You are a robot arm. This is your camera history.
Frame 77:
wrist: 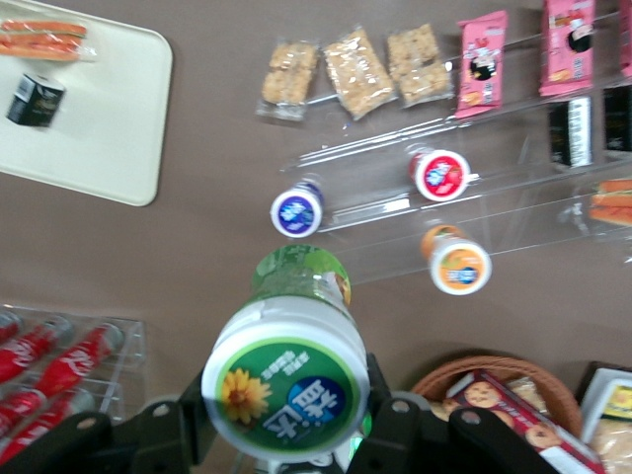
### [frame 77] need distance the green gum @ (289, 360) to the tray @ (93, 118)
63.2 centimeters

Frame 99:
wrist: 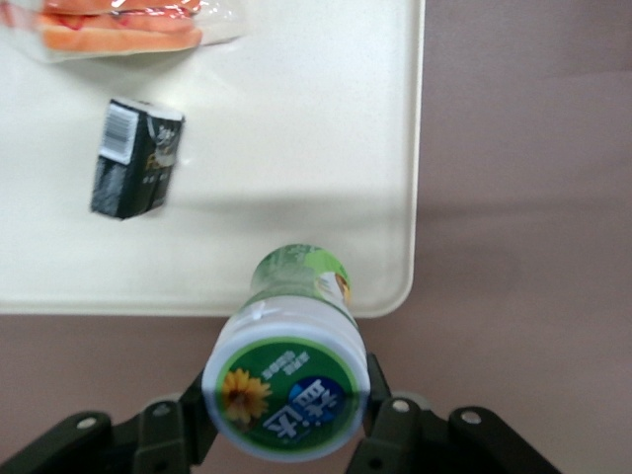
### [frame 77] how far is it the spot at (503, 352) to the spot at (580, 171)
34.6 centimeters

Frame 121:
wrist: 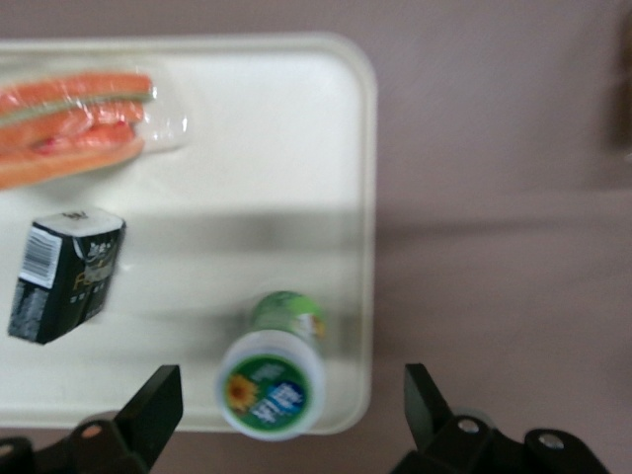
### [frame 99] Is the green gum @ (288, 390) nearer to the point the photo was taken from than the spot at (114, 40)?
yep

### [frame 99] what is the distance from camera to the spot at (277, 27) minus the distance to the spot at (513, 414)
-7.7 centimeters

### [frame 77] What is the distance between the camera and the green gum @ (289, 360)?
11.6 centimeters

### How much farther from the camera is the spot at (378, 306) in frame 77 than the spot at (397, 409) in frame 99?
53.4 centimeters

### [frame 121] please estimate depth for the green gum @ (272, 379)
19.1 centimeters

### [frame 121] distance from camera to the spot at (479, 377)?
27.5 centimeters

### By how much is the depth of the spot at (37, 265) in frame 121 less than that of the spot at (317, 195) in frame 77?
26.0 centimeters

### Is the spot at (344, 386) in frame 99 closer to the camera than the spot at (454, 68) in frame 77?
yep

